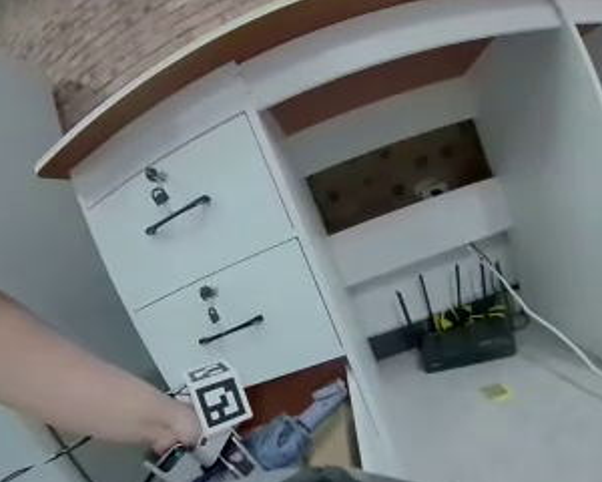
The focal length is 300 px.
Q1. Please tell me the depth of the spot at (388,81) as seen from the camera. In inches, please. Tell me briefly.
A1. About 23.7 in.

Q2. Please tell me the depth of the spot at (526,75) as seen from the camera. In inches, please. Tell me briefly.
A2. About 19.9 in.

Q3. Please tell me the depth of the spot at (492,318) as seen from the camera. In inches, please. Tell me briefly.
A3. About 30.3 in.

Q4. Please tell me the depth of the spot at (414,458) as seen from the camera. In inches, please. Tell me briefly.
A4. About 17.6 in.

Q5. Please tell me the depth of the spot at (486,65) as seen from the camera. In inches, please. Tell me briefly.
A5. About 24.8 in.

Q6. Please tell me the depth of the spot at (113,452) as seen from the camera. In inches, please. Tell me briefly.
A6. About 23.9 in.

